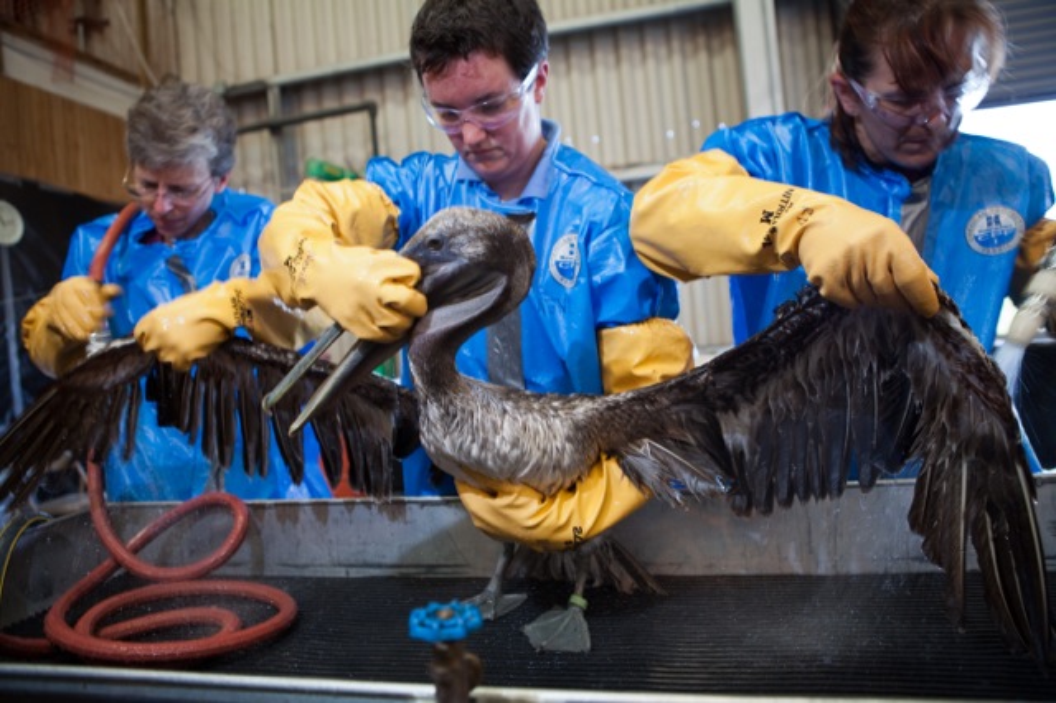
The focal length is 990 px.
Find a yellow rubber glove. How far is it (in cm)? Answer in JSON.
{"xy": [776, 236], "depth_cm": 116.8}
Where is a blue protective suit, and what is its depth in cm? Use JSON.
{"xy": [561, 276], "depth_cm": 153.0}
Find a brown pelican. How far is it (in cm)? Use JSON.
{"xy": [743, 419], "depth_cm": 131.4}
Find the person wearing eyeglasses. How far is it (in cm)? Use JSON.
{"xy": [167, 271], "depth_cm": 198.1}
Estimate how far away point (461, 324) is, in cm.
131.3
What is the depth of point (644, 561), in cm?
141.1
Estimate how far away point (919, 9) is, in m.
1.292
